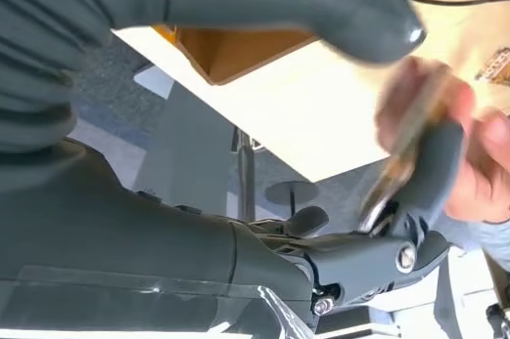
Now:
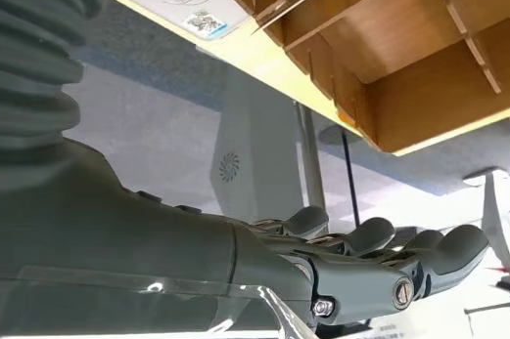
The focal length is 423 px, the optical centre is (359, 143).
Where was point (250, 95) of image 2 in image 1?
[181, 129]
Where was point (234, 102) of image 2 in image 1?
[163, 135]
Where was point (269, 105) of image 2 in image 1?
[202, 143]
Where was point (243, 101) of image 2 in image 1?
[172, 135]
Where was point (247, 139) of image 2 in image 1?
[169, 174]
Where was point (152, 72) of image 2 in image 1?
[83, 103]
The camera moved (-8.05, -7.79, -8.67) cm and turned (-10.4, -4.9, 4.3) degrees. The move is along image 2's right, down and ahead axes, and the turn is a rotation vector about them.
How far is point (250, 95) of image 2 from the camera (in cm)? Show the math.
Match in image 1: (181, 129)
Lens distortion: small
With the camera's turn undone = (181, 129) rotated by (10.4, 4.9, -4.3) degrees = (216, 65)
Shift in x = 216 - 250 = -34 px
Pixels from centre = 216 - 359 = -143 px
Depth = (focal length * move right - pixels from centre * move ahead) / shift = (423 * (-8.05) - (-143) * (-8.67)) / (-34) = (-3405.15 - 1239.81) / (-34) = -4644.96 / (-34) = 136.6 cm
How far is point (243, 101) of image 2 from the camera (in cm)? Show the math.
Match in image 1: (172, 135)
Lens distortion: small
With the camera's turn undone = (172, 135) rotated by (10.4, 4.9, -4.3) degrees = (208, 71)
Shift in x = 208 - 243 = -35 px
Pixels from centre = 208 - 359 = -151 px
Depth = (focal length * move right - pixels from centre * move ahead) / shift = (423 * (-8.05) - (-151) * (-8.67)) / (-35) = (-3405.15 - 1309.17) / (-35) = -4714.32 / (-35) = 134.7 cm
